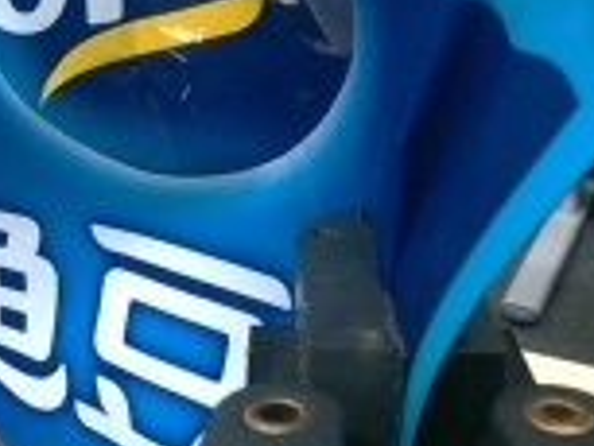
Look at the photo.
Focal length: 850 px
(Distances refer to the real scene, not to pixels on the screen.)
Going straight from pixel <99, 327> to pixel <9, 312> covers 1.9 centimetres.
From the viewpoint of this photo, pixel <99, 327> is 14.4 centimetres away.
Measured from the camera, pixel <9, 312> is 15.1 centimetres away.
